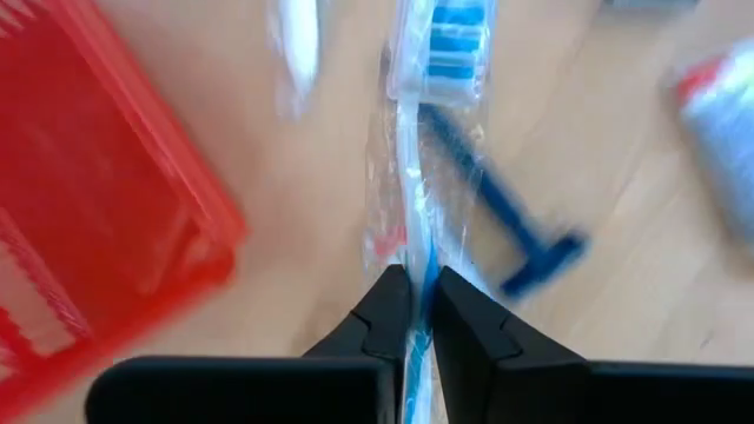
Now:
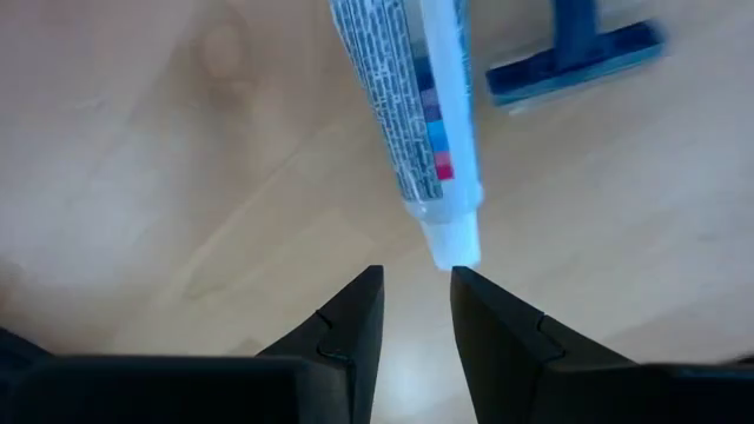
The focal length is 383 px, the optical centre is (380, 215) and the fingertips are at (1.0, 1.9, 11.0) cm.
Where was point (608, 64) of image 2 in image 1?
[560, 265]
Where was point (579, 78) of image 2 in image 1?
[549, 277]
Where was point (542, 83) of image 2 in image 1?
[530, 282]
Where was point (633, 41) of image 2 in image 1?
[565, 247]
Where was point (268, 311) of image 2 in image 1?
out of view
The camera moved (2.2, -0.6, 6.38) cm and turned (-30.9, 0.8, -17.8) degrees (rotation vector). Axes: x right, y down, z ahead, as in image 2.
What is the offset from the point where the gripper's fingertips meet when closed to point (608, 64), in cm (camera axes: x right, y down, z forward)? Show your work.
In image 1: (560, 265)
Lens distortion: too large to triangulate
Depth ~ 9.3 cm
Right of the camera = (x - centre x) * depth / focal length = (608 - 380) * 9.3 / 383 = 5.5 cm
Down from the camera = (y - centre y) * depth / focal length = (64 - 215) * 9.3 / 383 = -3.7 cm
From the fingertips = (right, down, depth) - fingertips = (5.5, -3.7, 9.3) - (1.0, 1.9, 11.0) = (4.5, -5.6, -1.7) cm
Between the fingers? no
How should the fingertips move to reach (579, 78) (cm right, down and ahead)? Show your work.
In image 1: (549, 277)
Lens distortion: small, but the point shifts too little to triangulate reliably
Depth ~ 9.6 cm
Right of the camera = (x - centre x) * depth / focal length = (579 - 380) * 9.6 / 383 = 5.0 cm
Down from the camera = (y - centre y) * depth / focal length = (78 - 215) * 9.6 / 383 = -3.4 cm
From the fingertips = (right, down, depth) - fingertips = (5.0, -3.4, 9.6) - (1.0, 1.9, 11.0) = (4.0, -5.3, -1.4) cm
Between the fingers? no
